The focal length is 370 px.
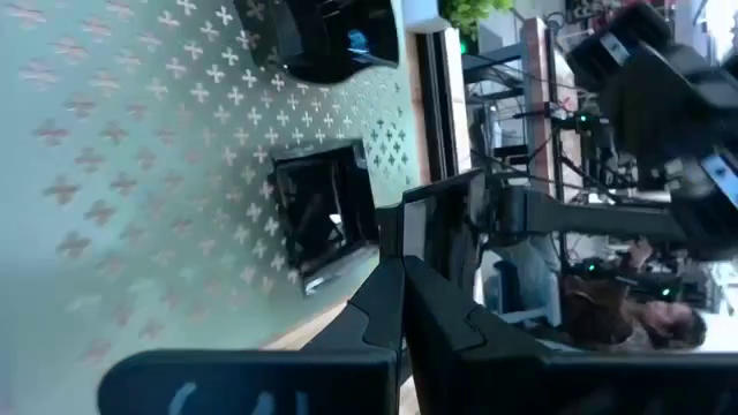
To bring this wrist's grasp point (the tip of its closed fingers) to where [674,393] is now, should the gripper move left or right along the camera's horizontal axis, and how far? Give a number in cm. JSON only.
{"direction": "right", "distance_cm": 2.0}

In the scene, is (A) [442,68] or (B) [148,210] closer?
(B) [148,210]

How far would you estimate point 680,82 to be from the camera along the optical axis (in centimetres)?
21.7

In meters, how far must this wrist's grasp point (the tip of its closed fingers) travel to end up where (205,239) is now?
0.08

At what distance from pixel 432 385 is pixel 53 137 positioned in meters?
0.12

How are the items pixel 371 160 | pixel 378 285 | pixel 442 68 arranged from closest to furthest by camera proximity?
1. pixel 378 285
2. pixel 371 160
3. pixel 442 68

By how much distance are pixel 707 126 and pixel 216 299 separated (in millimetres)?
291

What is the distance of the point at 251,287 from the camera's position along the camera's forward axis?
15.6cm

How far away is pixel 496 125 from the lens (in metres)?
3.02

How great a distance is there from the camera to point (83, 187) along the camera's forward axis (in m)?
0.11

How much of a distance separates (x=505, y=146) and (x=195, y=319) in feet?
10.52

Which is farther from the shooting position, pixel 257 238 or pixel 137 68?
pixel 257 238

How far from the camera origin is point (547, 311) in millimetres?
2050

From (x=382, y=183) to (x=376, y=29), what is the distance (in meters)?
0.09

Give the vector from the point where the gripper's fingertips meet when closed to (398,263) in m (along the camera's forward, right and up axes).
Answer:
(-0.010, -0.003, 0.005)

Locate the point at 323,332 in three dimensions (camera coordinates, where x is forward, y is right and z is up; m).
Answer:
(0.062, -0.008, -0.020)

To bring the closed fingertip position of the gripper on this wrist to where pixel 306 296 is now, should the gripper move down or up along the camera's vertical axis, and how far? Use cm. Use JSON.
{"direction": "down", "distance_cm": 2.3}

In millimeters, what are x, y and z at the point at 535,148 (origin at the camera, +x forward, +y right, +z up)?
(1593, 702, 267)

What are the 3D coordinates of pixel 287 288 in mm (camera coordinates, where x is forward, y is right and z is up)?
(171, -39, -36)

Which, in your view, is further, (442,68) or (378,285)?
(442,68)

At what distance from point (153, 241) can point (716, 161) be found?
0.31m

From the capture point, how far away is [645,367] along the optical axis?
3.5 centimetres

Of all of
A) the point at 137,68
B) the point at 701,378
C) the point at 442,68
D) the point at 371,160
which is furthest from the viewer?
the point at 442,68

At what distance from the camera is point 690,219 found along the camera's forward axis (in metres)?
0.24

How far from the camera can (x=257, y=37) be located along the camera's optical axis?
163 mm

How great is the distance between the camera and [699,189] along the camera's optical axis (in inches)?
9.36

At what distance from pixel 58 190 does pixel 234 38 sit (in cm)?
8.9
